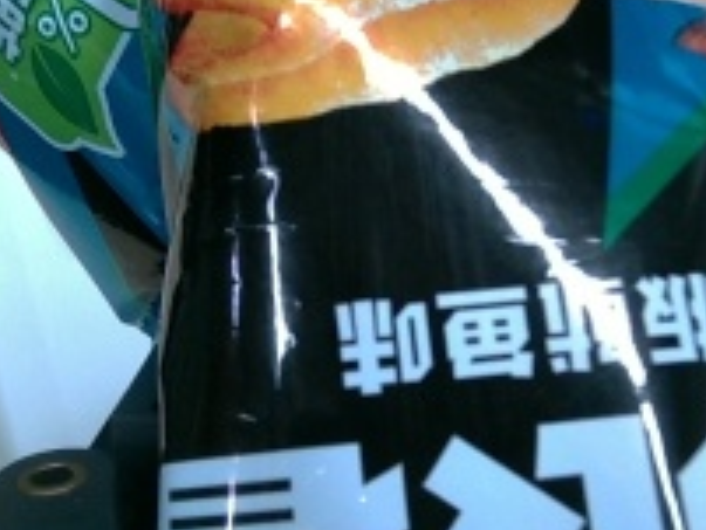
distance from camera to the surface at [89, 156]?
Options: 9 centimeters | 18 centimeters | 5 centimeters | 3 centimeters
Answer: 9 centimeters
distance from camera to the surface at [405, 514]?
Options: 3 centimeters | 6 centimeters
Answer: 6 centimeters
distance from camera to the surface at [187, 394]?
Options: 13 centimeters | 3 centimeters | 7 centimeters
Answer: 7 centimeters
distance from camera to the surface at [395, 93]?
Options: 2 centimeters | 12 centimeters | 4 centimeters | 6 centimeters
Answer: 6 centimeters
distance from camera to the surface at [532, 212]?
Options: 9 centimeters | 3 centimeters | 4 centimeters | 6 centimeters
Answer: 6 centimeters
